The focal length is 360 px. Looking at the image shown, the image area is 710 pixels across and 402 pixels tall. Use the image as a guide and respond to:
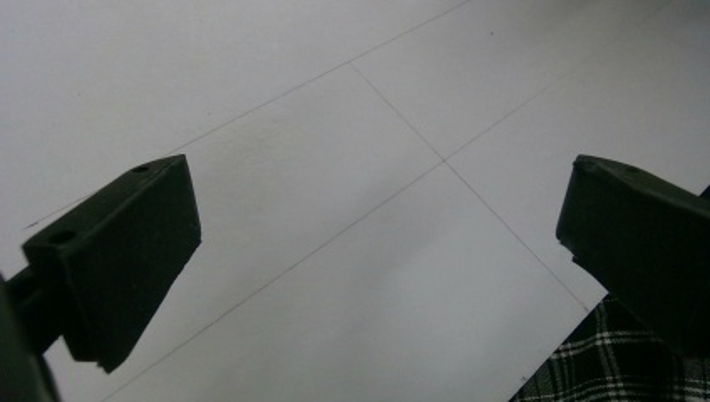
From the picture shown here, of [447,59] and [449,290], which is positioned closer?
[449,290]

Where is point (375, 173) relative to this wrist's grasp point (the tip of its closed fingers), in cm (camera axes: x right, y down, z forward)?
(0.7, -1.1, 9.9)

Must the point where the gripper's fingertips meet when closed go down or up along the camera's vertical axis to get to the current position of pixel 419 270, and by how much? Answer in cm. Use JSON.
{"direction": "down", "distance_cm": 4.0}

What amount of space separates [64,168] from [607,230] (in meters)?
0.24

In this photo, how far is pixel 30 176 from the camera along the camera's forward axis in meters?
0.19

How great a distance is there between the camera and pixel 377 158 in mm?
211

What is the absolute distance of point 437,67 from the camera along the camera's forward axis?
24.5 centimetres

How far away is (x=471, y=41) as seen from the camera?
25.8cm

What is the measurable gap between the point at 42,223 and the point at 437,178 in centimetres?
20.5

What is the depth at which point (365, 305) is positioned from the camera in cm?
17.5

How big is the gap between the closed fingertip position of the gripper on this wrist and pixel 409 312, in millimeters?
92

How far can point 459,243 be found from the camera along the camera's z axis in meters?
0.19

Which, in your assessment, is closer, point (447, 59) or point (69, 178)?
point (69, 178)

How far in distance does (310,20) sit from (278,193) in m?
0.14

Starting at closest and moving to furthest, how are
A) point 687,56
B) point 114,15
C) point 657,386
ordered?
point 657,386 < point 114,15 < point 687,56

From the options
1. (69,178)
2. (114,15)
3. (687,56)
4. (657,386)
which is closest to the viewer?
(657,386)

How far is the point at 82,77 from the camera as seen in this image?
217 mm

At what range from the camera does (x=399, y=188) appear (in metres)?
0.20

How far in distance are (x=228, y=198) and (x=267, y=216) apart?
0.02 m

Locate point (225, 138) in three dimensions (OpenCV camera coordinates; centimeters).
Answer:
(-7.4, -3.6, 20.7)

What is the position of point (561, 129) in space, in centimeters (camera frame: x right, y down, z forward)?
(13.2, -4.6, 23.1)

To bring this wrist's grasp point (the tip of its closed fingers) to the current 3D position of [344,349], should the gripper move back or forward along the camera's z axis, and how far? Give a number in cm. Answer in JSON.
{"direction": "forward", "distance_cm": 5.8}

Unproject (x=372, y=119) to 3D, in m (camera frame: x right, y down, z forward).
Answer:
(0.011, -0.050, 0.222)

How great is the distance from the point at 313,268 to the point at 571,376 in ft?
0.43

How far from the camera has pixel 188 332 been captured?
0.16 m

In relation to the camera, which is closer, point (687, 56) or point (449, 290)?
point (449, 290)

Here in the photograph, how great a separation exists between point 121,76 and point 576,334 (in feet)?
0.96
